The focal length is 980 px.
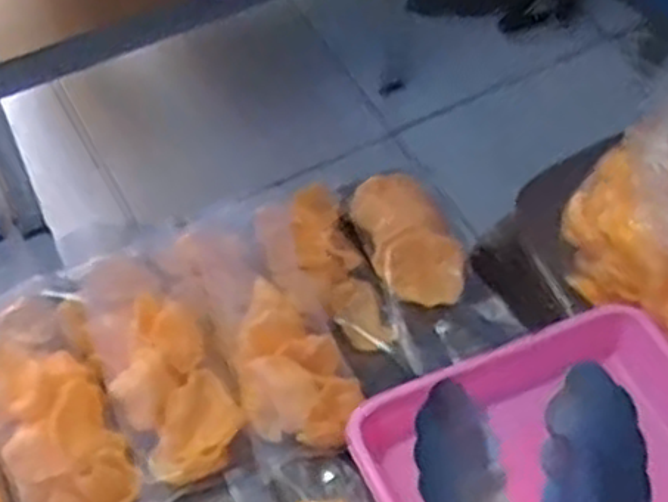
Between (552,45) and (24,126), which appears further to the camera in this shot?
(552,45)

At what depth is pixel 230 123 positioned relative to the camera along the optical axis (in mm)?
1544

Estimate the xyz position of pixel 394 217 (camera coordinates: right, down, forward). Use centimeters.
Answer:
(4.6, -2.5, 75.7)

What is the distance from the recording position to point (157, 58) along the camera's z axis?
149.7 cm

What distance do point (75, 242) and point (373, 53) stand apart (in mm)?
547

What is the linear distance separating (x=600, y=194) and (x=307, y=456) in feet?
0.914

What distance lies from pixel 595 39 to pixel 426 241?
3.148ft

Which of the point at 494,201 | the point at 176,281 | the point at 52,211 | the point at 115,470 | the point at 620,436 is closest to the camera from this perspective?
the point at 620,436

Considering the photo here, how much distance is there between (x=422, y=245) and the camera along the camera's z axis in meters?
0.760

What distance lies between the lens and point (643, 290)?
0.675m

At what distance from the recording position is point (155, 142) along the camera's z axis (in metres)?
1.519

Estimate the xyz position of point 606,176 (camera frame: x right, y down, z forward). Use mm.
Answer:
(193, -53, 706)

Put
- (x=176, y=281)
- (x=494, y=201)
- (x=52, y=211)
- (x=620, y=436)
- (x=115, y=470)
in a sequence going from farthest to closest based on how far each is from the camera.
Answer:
(x=494, y=201) > (x=52, y=211) > (x=176, y=281) > (x=115, y=470) > (x=620, y=436)

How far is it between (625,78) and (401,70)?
35.1 cm

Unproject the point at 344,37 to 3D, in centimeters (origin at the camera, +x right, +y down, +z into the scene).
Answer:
(1.5, -33.2, 153.6)

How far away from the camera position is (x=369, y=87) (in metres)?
1.543

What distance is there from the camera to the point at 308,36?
5.005ft

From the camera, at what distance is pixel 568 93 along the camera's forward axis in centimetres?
155.1

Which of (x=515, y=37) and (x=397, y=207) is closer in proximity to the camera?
(x=397, y=207)

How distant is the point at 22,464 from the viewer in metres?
0.622

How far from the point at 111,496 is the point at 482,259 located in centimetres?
38.0

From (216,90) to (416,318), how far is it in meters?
0.877

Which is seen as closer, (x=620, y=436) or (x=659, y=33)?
(x=620, y=436)
